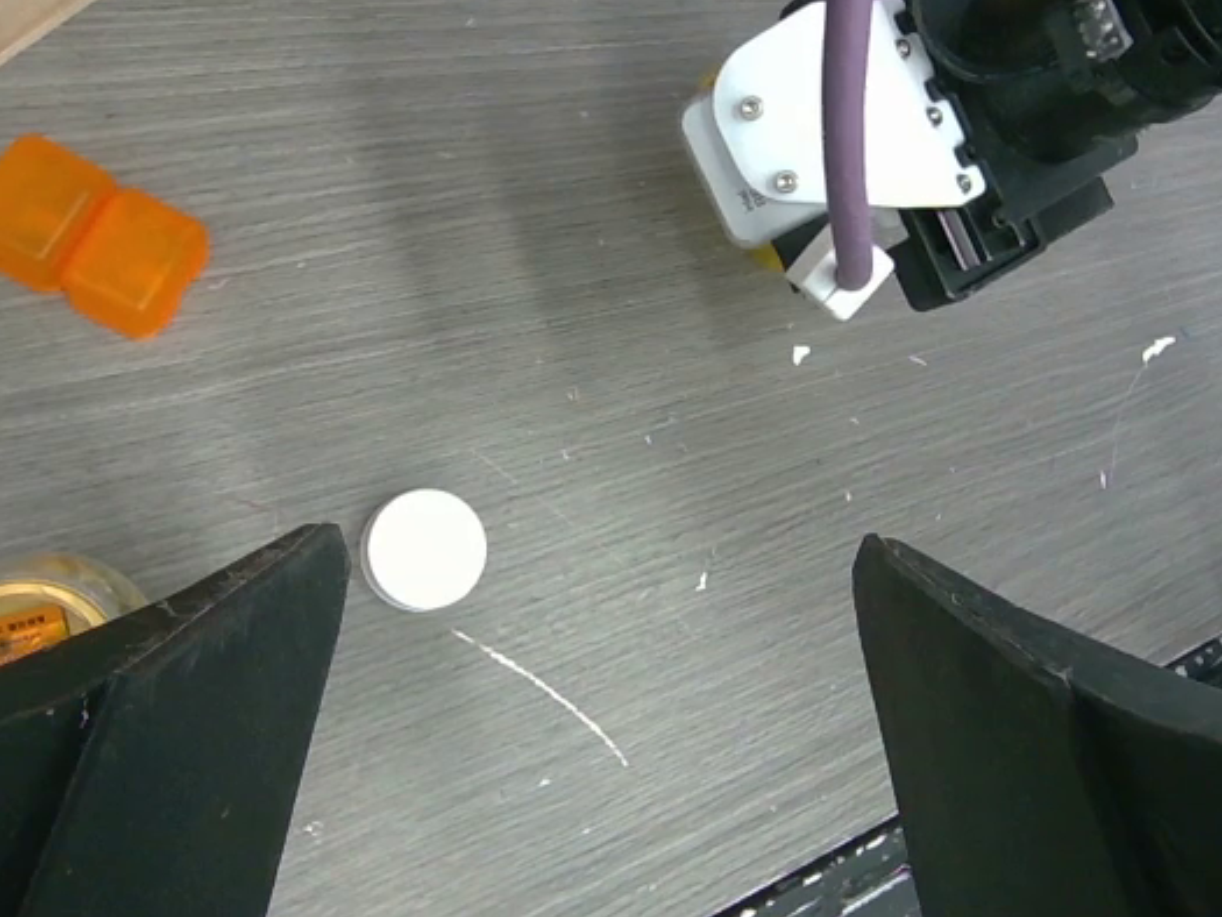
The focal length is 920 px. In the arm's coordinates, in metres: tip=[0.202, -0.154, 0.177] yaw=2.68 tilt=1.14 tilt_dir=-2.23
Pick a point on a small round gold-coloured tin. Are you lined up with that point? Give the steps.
Small round gold-coloured tin: pixel (22, 608)
Spot straight below the gripper: (398, 591)
Gap right in the picture: about -0.093 m
Gap up in the picture: about -0.011 m
Picture right, in the arm's axes = (cos(yaw), sin(yaw)) = (cos(2.68), sin(2.68)) = (-0.895, 0.445)
Picture up, in the arm's axes = (-sin(yaw), cos(yaw)) = (-0.445, -0.895)
Move = gap right * picture right + gap up * picture up = -0.093 * (-0.895, 0.445) + (-0.011) * (-0.445, -0.895) = (0.088, -0.032) m
New position = tip + move = (0.202, -0.154) + (0.088, -0.032) = (0.290, -0.186) m
Distance to move = sqrt(0.088^2 + (-0.032)^2) = 0.094 m
Lined up (within 0.02 m)? 0.094 >= 0.02, so no
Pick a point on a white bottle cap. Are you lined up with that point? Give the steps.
White bottle cap: pixel (427, 538)
Spot straight below the gripper: (398, 591)
Gap right in the picture: about 0.009 m
Gap up in the picture: about 0.017 m
Picture right, in the arm's axes = (cos(yaw), sin(yaw)) = (cos(2.68), sin(2.68)) = (-0.895, 0.445)
Picture up, in the arm's axes = (-sin(yaw), cos(yaw)) = (-0.445, -0.895)
Move = gap right * picture right + gap up * picture up = 0.009 * (-0.895, 0.445) + 0.017 * (-0.445, -0.895) = (-0.016, -0.011) m
New position = tip + move = (0.202, -0.154) + (-0.016, -0.011) = (0.186, -0.165) m
Distance to move = sqrt((-0.016)^2 + (-0.011)^2) = 0.019 m
Lined up (within 0.02 m)? 0.019 < 0.02, so yes
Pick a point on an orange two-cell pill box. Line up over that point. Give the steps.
Orange two-cell pill box: pixel (47, 219)
Spot straight below the gripper: (398, 591)
Gap right in the picture: about -0.108 m
Gap up in the picture: about 0.098 m
Picture right, in the arm's axes = (cos(yaw), sin(yaw)) = (cos(2.68), sin(2.68)) = (-0.895, 0.445)
Picture up, in the arm's axes = (-sin(yaw), cos(yaw)) = (-0.445, -0.895)
Move = gap right * picture right + gap up * picture up = -0.108 * (-0.895, 0.445) + 0.098 * (-0.445, -0.895) = (0.053, -0.136) m
New position = tip + move = (0.202, -0.154) + (0.053, -0.136) = (0.255, -0.290) m
Distance to move = sqrt(0.053^2 + (-0.136)^2) = 0.146 m
Already lined up (within 0.02 m)? 0.146 >= 0.02, so no
